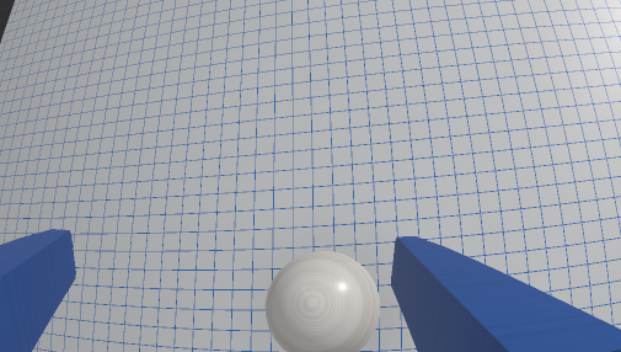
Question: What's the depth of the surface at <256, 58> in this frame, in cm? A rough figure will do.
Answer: Somewhere near 33 cm.

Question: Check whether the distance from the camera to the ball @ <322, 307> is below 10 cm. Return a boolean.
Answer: False

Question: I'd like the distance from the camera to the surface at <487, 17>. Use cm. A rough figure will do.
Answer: Its depth is about 31 cm.

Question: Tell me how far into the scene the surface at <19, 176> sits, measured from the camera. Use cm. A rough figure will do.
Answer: The depth is 34 cm.

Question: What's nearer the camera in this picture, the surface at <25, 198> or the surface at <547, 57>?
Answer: The closer one is the surface at <547, 57>.

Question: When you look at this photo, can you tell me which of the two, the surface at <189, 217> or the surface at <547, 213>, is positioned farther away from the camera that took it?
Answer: The surface at <189, 217> sits farther back.

